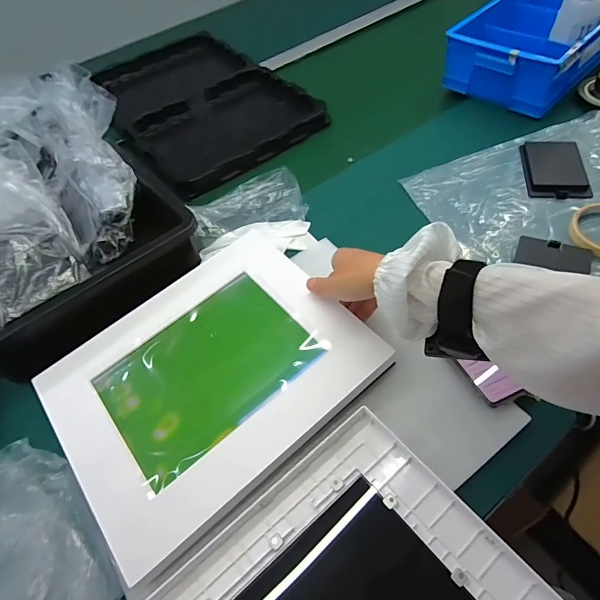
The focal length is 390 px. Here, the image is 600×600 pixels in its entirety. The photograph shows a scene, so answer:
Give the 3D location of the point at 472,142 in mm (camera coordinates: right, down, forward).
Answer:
(292, -261, 658)

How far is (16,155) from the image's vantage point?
576 mm

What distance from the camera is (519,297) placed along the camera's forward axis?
25.4cm

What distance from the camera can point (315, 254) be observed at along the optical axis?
51.7 cm

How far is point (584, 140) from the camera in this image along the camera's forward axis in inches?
23.10

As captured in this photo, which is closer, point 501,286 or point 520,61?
point 501,286

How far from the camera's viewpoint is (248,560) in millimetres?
315

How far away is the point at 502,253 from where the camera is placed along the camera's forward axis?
0.49m

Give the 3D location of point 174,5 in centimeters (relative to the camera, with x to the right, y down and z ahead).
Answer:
(-64.5, -153.2, 225.1)

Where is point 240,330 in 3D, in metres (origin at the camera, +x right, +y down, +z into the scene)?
(-0.088, 0.049, 0.596)

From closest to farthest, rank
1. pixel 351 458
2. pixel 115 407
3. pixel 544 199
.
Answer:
pixel 351 458, pixel 115 407, pixel 544 199

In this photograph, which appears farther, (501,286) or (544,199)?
(544,199)

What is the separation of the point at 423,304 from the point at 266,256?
232 millimetres

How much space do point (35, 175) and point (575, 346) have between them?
68.6 centimetres

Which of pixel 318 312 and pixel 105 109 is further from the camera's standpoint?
pixel 105 109

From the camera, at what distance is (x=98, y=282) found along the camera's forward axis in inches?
18.85

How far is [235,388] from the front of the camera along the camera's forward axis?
59.6 centimetres

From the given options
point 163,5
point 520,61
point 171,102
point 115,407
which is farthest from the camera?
point 163,5

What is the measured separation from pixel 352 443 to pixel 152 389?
0.21m

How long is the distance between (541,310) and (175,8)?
265.9 centimetres

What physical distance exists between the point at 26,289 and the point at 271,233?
0.32 m

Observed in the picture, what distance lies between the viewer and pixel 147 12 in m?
2.38

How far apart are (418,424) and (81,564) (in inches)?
13.02
